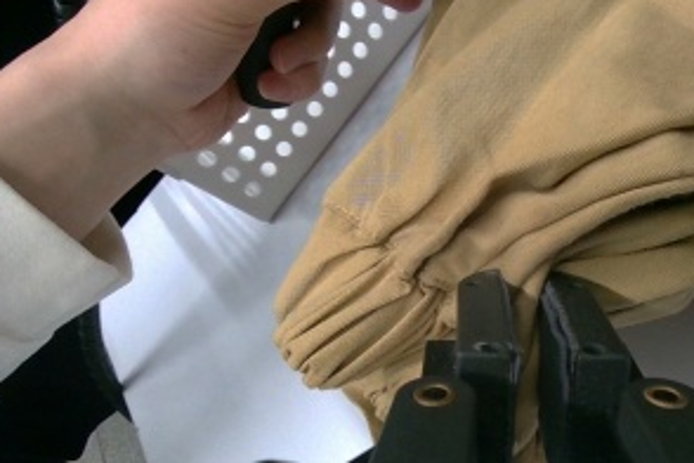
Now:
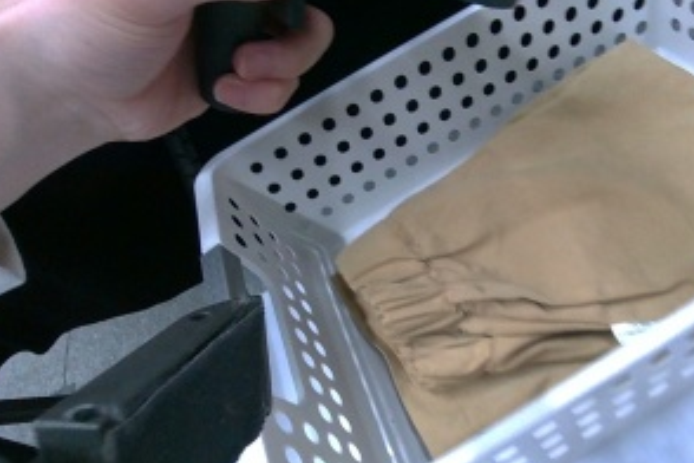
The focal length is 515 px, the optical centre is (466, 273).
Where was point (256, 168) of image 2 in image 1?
hidden
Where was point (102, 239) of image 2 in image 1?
hidden
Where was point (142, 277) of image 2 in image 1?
hidden
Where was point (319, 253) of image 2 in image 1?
hidden
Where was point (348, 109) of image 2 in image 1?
hidden
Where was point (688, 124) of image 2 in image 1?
out of view
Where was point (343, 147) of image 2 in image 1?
hidden
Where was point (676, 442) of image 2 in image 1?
[395, 84]
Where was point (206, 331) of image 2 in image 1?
on the gripper
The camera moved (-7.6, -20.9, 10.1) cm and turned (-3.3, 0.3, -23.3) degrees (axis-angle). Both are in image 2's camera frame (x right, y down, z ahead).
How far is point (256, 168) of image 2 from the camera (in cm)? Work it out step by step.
Same point in image 1: hidden, so can't triangulate
Depth by eye: about 27.5 cm
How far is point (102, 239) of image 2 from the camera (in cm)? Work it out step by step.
Same point in image 1: hidden, so can't triangulate
Depth by eye: about 100.1 cm
